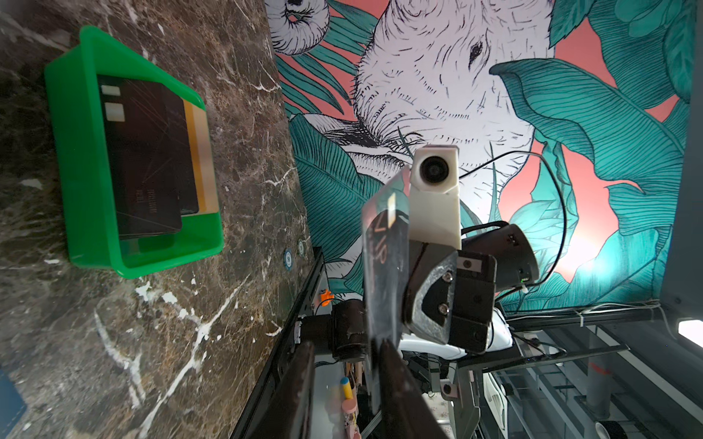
Give the distance from the end effector fingertips to the black VIP card near (135, 115). In metres, please. Leave out the unit.
=> 0.191
Which side of the fingers is the green tray near (101, 55) on, and how far over in metres? Leave out the unit. Count right as positive.
=> -0.142
how far forward along the gripper's axis is the green tray near (101, 55) relative to the finger tips
In metres, please. Leave out the unit.
=> 0.109
How far is the green tray near (101, 55) displaced vertically from the end effector's aim, in the end effector frame in metres? Leave out the unit. Count up as positive.
=> 0.100
